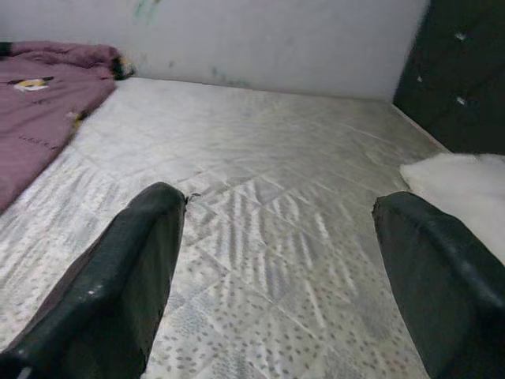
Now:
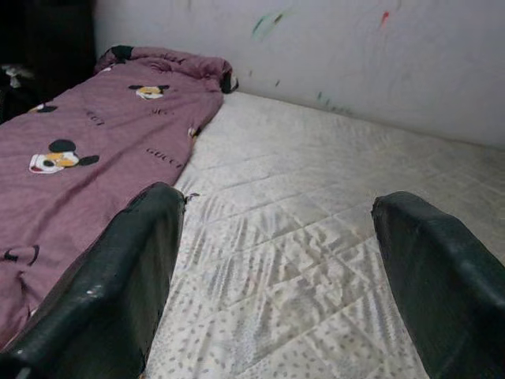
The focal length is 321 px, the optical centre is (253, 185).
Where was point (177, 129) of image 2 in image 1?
[56, 115]
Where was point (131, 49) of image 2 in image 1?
[9, 44]
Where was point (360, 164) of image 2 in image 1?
[246, 127]
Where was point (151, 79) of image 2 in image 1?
[35, 72]
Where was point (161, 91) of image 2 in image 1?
[45, 83]
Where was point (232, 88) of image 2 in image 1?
[126, 74]
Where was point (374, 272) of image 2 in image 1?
[236, 211]
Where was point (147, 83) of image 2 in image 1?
[30, 76]
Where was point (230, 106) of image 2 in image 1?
[122, 91]
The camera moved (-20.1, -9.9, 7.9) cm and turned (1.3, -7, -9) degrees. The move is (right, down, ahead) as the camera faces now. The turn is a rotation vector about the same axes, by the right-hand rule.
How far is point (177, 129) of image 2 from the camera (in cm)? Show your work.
In image 1: (56, 115)
Lens distortion: small
Without the rotation = (56, 115) rotated by (-1.3, 7, 9) degrees = (119, 102)
Shift in x = 119 - 177 = -58 px
Pixels from centre = 119 - 253 = -134 px
Depth = (focal length * move right - pixels from centre * move ahead) / shift = (321 * (-20.1) - (-134) * 7.9) / (-58) = (-6452.1 - (-1058.6)) / (-58) = -5393.5 / (-58) = 93.0 cm
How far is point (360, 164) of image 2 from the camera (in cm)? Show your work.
In image 1: (246, 127)
Lens distortion: small
Without the rotation = (246, 127) rotated by (-1.3, 7, 9) degrees = (294, 137)
Shift in x = 294 - 360 = -66 px
Pixels from centre = 294 - 253 = 41 px
Depth = (focal length * move right - pixels from centre * move ahead) / shift = (321 * (-20.1) - 41 * 7.9) / (-66) = (-6452.1 - 323.9) / (-66) = -6776 / (-66) = 102.7 cm
